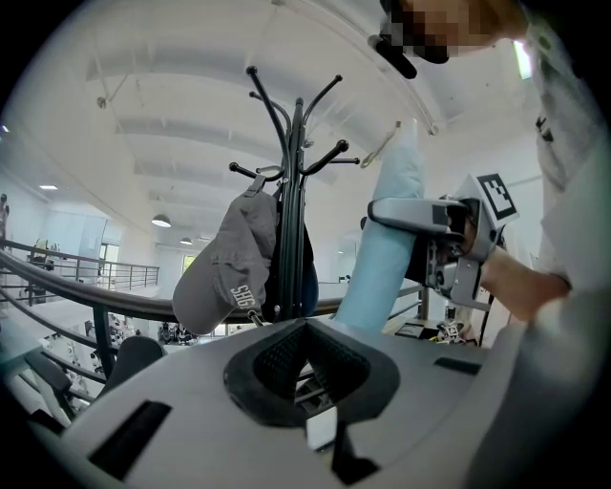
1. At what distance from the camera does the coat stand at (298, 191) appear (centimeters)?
28.7 centimeters
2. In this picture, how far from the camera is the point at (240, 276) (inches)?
7.1 inches
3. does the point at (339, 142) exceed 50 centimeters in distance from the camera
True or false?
False
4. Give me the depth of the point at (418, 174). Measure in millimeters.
138 millimeters
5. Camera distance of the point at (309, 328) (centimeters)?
9.7 centimeters
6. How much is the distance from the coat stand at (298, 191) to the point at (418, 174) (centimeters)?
21.5 centimeters
